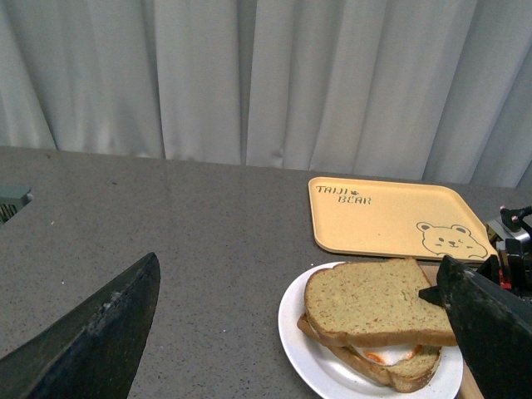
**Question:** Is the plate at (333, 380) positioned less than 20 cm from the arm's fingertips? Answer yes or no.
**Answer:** No.

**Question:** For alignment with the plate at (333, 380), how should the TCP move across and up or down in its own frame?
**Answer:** Right: 5.7 cm, then down: 24.7 cm.

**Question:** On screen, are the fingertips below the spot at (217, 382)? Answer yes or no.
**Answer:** No.

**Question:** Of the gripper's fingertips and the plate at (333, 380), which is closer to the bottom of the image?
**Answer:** The plate at (333, 380).

